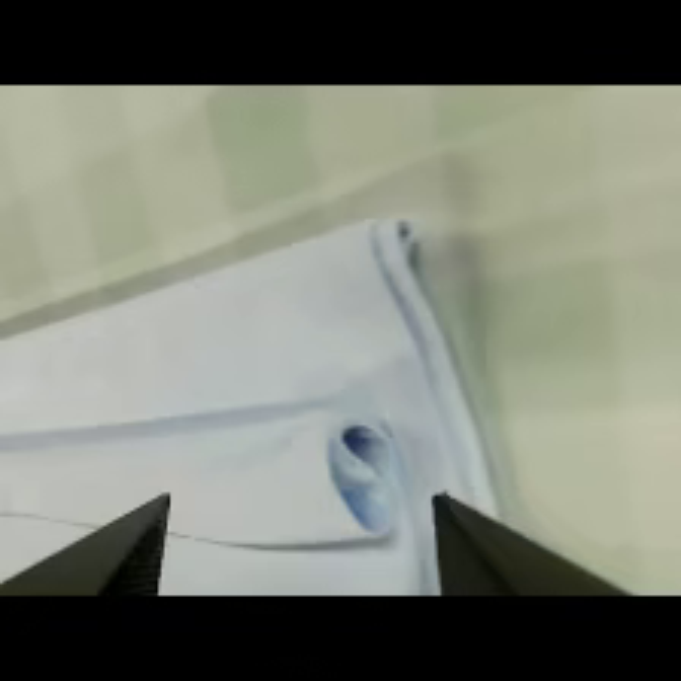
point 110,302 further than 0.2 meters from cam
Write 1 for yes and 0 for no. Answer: 1
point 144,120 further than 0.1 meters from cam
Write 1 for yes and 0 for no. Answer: 1
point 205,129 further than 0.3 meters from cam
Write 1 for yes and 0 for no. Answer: 0
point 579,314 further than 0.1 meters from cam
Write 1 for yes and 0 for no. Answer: 1
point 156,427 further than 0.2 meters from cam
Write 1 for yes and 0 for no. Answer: 1
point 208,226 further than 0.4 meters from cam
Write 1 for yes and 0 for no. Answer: 0
